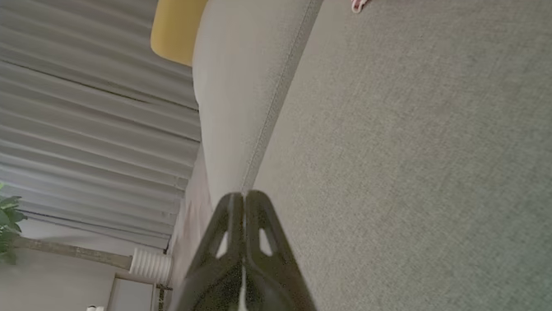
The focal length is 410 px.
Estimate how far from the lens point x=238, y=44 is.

90.4 cm

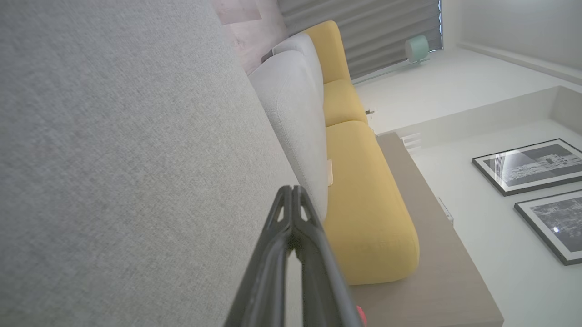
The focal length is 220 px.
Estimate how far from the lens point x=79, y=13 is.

13.2 cm

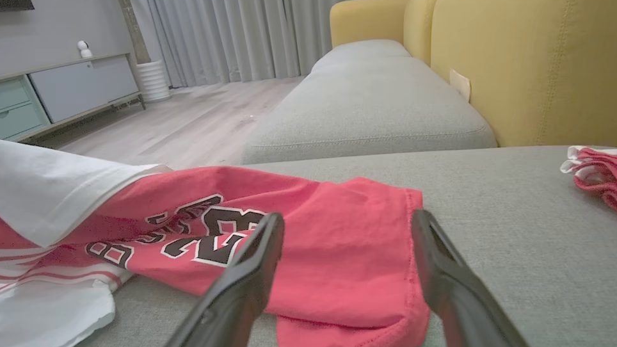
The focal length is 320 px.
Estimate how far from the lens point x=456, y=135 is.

60.3 cm

